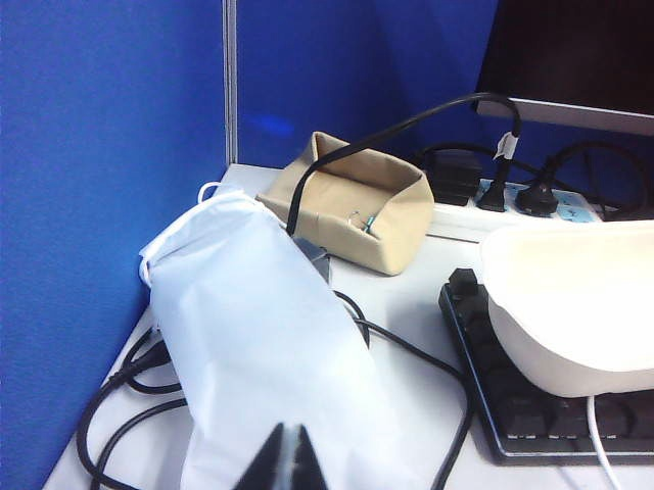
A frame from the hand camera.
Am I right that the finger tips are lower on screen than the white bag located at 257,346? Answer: Yes.
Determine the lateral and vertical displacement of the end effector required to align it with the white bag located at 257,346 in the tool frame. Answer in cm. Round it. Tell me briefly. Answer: Move the gripper 3 cm left and 8 cm down.
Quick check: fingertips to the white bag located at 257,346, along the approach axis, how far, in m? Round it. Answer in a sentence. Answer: The approach depth from the fingertips to the white bag located at 257,346 is about 0.12 m.
